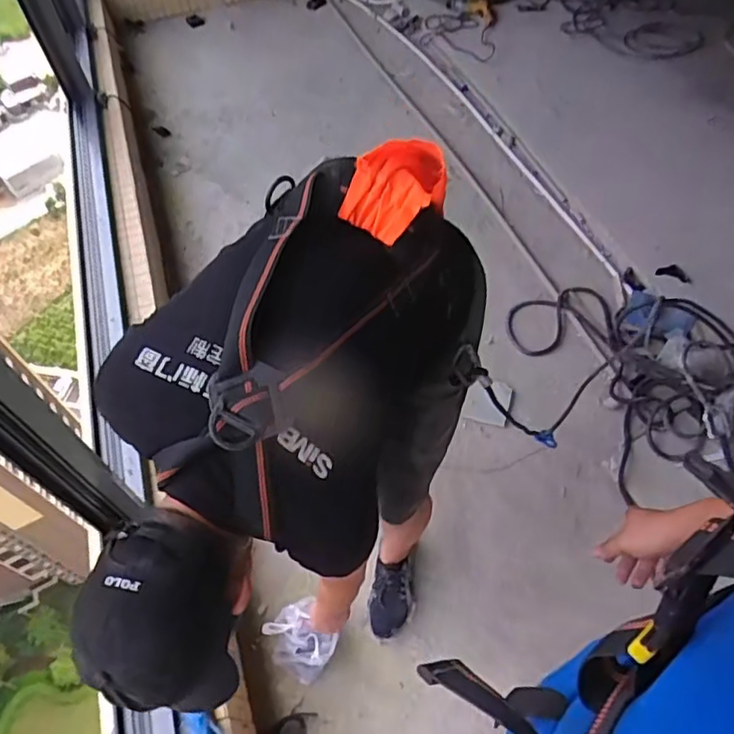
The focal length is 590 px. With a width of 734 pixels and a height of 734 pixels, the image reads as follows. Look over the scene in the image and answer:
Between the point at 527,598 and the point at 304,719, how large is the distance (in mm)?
567

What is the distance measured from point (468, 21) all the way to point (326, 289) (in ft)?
5.955

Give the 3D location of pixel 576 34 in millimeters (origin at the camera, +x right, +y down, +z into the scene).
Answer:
(665, -1056, 1877)

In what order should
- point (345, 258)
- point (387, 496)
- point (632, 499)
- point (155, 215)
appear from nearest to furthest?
point (345, 258), point (387, 496), point (632, 499), point (155, 215)

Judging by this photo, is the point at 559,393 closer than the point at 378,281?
No

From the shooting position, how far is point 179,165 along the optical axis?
2.422m

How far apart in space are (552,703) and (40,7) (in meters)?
2.404

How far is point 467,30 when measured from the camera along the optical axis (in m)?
2.158

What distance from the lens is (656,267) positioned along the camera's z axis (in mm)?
1776

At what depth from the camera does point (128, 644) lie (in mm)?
601

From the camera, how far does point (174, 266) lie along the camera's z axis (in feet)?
6.643

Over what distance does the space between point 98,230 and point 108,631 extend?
1.645 metres

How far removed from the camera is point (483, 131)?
2.040 meters

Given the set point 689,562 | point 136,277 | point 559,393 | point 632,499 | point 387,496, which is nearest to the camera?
point 689,562

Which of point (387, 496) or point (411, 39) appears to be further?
point (411, 39)

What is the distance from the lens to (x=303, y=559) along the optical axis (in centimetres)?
82.8

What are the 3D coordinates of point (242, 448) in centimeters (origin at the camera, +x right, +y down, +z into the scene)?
(-14.5, 9.5, 68.6)

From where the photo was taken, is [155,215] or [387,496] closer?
[387,496]

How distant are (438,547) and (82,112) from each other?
198.3 cm

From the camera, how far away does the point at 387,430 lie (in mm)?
1008

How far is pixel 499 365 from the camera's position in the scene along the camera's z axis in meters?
1.698

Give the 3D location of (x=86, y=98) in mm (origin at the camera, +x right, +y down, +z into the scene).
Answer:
(-1032, -988, 2176)

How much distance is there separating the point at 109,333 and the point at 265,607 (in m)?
0.831
